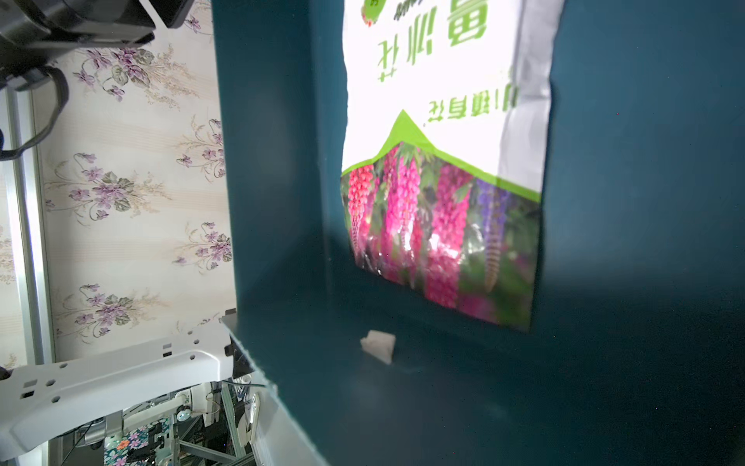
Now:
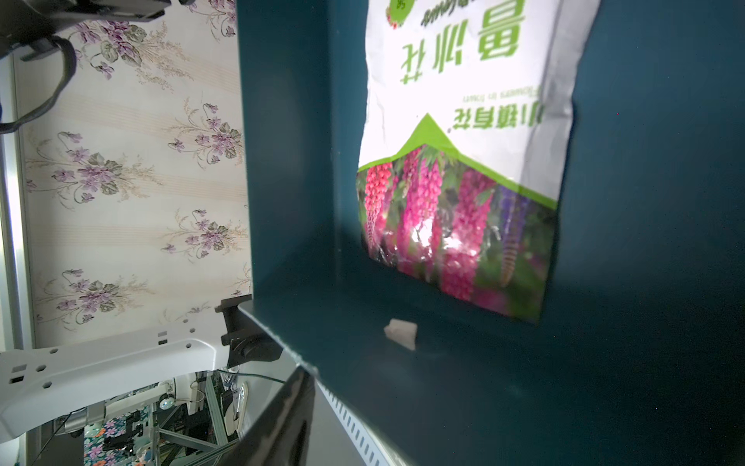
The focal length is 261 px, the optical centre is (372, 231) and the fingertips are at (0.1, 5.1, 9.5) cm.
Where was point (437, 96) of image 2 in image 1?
[412, 90]
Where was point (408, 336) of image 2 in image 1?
[384, 349]
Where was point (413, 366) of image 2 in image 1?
[388, 382]
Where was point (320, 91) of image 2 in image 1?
[303, 96]
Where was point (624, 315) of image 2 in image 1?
[622, 318]
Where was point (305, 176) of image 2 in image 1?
[292, 184]
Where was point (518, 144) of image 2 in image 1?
[493, 132]
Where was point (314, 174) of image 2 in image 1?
[301, 182]
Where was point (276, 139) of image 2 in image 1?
[258, 144]
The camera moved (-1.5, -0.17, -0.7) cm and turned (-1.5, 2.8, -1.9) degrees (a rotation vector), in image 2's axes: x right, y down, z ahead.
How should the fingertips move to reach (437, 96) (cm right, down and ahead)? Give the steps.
In image 1: (412, 90)
Lens distortion: small
With the camera's turn undone = (412, 90) rotated by (1.5, -2.8, 1.9) degrees = (404, 83)
Parallax in x = 404 − 437 = -33 px
Pixels from centre = 404 − 372 = 32 px
Depth = (focal length × move right − pixels from centre × move ahead) / parallax = (261 × (-1.5) − 32 × (-0.7)) / (-33) = (-391.5 − (-22.4)) / (-33) = -369.1 / (-33) = 11.2 cm
Right of the camera ≈ 2.8 cm
Down from the camera ≈ -5.4 cm
From the fingertips = (right, down, depth) − fingertips = (2.8, -5.4, 11.2) − (0.1, 5.1, 9.5) = (2.7, -10.5, 1.7) cm
Between the fingers? no
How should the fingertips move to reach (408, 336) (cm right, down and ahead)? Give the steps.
In image 1: (384, 349)
Lens distortion: small
With the camera's turn undone = (384, 349) rotated by (1.5, -2.8, 1.9) degrees = (367, 341)
Parallax in x = 367 − 408 = -41 px
Pixels from centre = 367 − 372 = -5 px
Depth = (focal length × move right − pixels from centre × move ahead) / parallax = (261 × (-1.5) − (-5) × (-0.7)) / (-41) = (-391.5 − 3.5) / (-41) = -395 / (-41) = 9.6 cm
Right of the camera ≈ 1.3 cm
Down from the camera ≈ 3.6 cm
From the fingertips = (right, down, depth) − fingertips = (1.3, 3.6, 9.6) − (0.1, 5.1, 9.5) = (1.2, -1.5, 0.1) cm
Between the fingers? maybe
